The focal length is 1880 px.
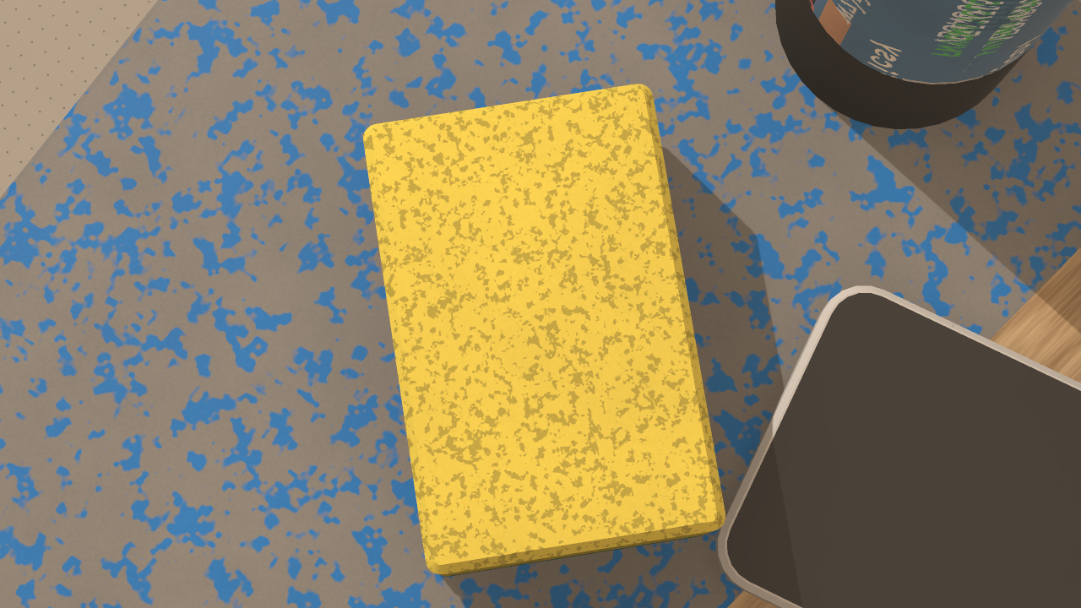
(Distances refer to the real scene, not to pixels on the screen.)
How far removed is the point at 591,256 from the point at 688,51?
7.0 cm

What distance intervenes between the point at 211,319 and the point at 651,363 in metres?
0.108

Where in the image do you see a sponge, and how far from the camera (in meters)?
(542, 331), 0.410 meters

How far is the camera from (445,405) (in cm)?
40.8

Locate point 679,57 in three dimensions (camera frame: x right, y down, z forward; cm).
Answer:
(3.4, -6.0, 45.5)

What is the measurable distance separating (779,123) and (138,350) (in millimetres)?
162

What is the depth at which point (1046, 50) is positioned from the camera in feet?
1.493

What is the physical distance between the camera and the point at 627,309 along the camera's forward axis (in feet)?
1.348

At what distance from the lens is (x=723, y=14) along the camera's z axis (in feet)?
1.497

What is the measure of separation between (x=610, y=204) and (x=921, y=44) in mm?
76

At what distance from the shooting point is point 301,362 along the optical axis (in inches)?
17.43

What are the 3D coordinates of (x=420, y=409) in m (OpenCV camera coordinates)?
(-0.026, 0.023, 0.407)

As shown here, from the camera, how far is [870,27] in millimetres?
392

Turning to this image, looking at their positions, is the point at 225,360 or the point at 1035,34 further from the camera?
the point at 225,360

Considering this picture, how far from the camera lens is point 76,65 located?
1.250 meters

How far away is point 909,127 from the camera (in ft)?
1.476

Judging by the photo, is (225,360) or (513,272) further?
(225,360)
